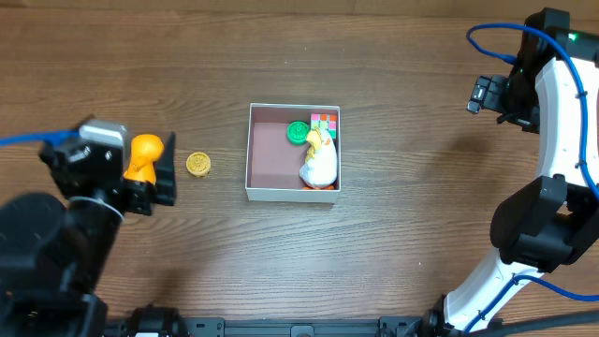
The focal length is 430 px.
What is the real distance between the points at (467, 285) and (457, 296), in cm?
3.5
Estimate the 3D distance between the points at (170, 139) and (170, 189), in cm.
6.7
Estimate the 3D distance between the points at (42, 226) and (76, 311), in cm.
8.8
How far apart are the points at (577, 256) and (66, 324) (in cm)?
55.5
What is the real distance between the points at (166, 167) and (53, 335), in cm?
19.2
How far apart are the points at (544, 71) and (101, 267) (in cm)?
58.8
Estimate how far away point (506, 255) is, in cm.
53.6
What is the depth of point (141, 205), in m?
0.49
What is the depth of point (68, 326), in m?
0.37
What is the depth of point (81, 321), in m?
0.38
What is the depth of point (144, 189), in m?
0.46
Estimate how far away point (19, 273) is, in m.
0.34
